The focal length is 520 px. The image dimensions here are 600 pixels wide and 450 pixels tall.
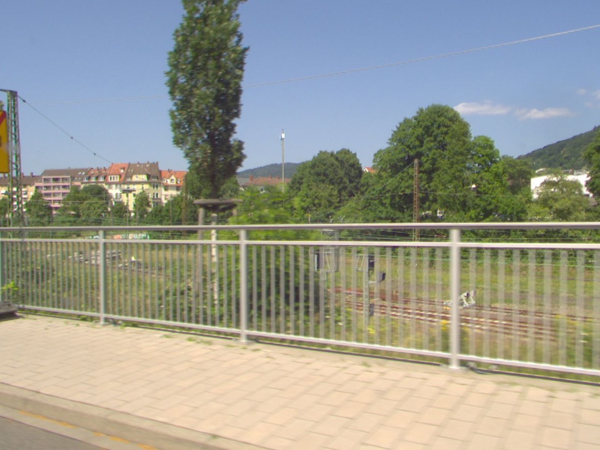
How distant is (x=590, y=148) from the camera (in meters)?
72.9

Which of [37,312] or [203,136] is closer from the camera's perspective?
[203,136]

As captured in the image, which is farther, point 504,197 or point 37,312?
point 504,197

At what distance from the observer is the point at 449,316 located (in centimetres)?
4120

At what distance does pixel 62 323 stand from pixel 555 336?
34.5 metres

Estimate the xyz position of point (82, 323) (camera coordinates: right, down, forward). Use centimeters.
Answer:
(-299, 131, 734)

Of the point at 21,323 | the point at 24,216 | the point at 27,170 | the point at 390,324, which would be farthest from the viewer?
the point at 390,324

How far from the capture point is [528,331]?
35575 millimetres

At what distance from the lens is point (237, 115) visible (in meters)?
8.13

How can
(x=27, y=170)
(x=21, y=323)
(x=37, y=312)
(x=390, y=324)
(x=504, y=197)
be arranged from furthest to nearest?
(x=504, y=197) → (x=390, y=324) → (x=37, y=312) → (x=27, y=170) → (x=21, y=323)

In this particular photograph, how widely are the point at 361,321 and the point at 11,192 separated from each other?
25.6 meters

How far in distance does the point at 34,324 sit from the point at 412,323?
3427 cm

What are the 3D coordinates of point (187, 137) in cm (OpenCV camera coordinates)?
(-173, -131, 809)

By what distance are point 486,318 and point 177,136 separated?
123 feet

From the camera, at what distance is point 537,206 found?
75.1 m

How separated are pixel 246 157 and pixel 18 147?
133 inches

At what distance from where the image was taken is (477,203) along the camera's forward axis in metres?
78.5

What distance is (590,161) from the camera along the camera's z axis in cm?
7306

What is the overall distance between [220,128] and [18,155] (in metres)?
3.04

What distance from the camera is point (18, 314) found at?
813 centimetres

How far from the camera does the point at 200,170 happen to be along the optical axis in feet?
25.8

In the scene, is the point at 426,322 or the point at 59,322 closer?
the point at 59,322

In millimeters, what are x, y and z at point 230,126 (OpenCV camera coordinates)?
(-1047, -1456, 7984)
